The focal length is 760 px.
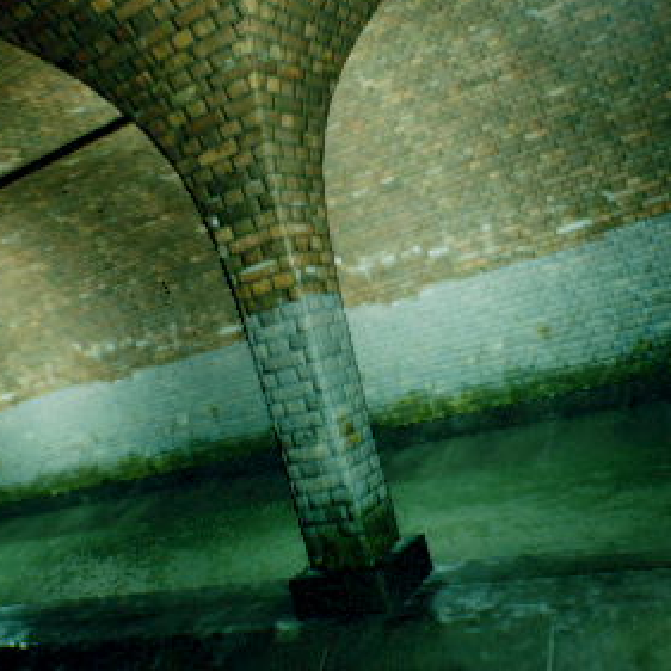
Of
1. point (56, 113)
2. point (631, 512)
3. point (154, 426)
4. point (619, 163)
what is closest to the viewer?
point (631, 512)

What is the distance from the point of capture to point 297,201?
14.9 feet

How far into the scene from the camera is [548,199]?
335 inches

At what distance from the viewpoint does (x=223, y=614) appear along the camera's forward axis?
5.12 m

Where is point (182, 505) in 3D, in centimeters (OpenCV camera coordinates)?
(-215, 235, 1112)

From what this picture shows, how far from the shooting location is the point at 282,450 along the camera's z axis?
4658 mm

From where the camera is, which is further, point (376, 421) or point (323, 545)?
point (376, 421)

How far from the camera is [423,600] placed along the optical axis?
14.4 feet

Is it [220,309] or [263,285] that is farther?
[220,309]

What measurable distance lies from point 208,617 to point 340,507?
4.43ft

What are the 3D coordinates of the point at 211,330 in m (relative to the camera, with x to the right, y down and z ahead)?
(-1.78, -0.11, 11.11)

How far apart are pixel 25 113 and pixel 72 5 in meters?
3.33

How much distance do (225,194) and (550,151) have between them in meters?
5.01

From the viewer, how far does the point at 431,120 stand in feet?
27.9

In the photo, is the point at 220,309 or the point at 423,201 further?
the point at 220,309

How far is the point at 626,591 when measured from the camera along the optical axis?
12.4 feet

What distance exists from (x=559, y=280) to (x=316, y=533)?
513 centimetres

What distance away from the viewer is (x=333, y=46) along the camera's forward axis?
4752 mm

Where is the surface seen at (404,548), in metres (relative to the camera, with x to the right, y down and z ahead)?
(0.41, 1.23, 4.63)

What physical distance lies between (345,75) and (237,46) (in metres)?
4.20

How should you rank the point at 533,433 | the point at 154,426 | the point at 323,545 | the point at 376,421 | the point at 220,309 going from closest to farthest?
the point at 323,545, the point at 533,433, the point at 376,421, the point at 220,309, the point at 154,426

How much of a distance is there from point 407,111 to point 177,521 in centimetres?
623

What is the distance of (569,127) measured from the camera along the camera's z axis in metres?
8.11
